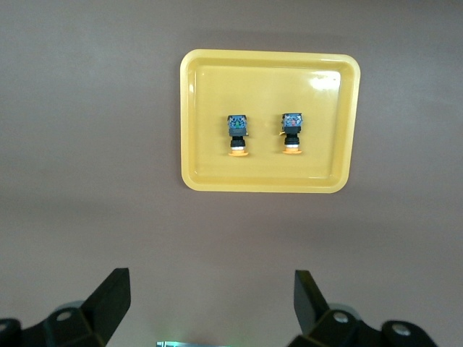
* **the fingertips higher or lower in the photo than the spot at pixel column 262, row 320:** Higher.
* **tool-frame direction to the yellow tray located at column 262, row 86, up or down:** Up.
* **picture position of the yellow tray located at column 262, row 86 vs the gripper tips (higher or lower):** Higher.
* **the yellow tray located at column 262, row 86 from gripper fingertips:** 45.0 cm.
